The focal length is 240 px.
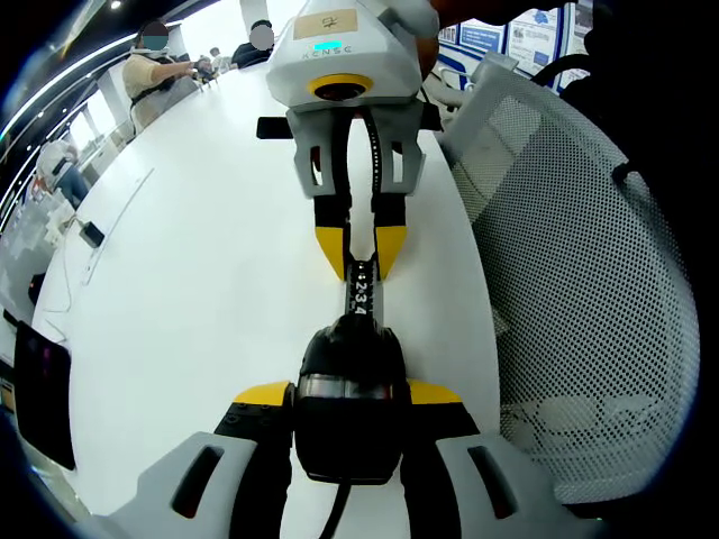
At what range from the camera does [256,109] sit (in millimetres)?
431

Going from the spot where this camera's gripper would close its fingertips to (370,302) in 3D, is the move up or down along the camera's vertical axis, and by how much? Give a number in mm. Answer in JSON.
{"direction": "up", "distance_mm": 38}

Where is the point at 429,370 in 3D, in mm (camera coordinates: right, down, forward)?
(54, 69, 157)

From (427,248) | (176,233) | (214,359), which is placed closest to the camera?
(214,359)

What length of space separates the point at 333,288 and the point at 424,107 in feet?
0.498

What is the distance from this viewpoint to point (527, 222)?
188 millimetres

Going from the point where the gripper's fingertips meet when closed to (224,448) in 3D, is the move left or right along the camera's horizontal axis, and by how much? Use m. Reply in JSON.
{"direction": "left", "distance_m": 0.043}

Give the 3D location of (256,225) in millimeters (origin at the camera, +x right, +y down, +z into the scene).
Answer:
(-104, -53, 233)

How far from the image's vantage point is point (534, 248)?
0.177 meters

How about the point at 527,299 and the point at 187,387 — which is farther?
the point at 527,299

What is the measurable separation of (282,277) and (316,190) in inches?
3.28

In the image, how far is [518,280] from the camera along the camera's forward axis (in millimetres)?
189

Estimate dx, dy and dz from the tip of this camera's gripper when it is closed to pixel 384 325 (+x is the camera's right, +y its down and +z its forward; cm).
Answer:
(1.8, -2.1, 6.1)

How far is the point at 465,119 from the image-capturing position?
0.243 metres

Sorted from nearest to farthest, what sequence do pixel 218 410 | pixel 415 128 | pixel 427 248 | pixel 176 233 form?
pixel 415 128
pixel 218 410
pixel 427 248
pixel 176 233

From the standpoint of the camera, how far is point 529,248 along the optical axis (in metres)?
0.182

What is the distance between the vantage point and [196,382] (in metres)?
0.153

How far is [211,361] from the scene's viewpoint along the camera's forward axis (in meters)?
0.164

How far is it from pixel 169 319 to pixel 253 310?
10.2 centimetres

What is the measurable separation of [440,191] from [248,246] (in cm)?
21.4

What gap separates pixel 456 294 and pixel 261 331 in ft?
0.530

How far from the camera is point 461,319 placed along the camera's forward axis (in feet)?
0.573

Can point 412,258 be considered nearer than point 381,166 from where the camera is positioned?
No

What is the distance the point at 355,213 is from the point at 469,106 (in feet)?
0.708

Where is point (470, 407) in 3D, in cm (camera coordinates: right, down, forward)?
(8.4, 9.7, 14.1)

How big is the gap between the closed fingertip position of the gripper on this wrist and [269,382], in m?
0.082

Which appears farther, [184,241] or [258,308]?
[184,241]
